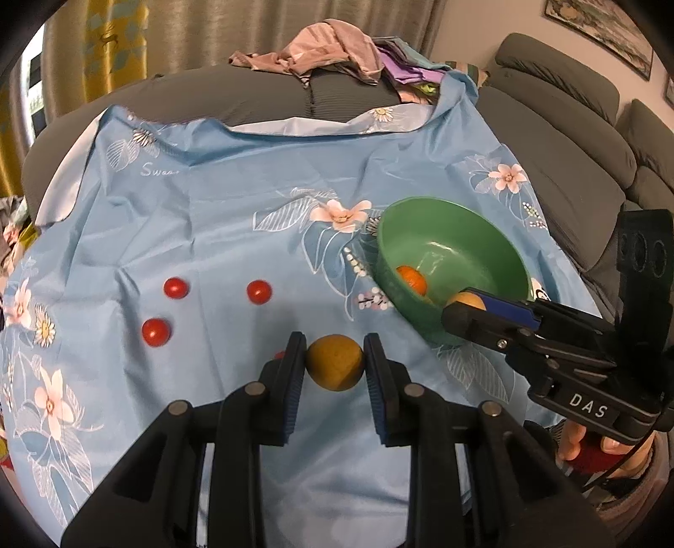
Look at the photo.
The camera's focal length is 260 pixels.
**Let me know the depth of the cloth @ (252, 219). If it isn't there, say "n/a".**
~31.8 centimeters.

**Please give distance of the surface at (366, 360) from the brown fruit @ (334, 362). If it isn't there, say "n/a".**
~1.4 centimeters.

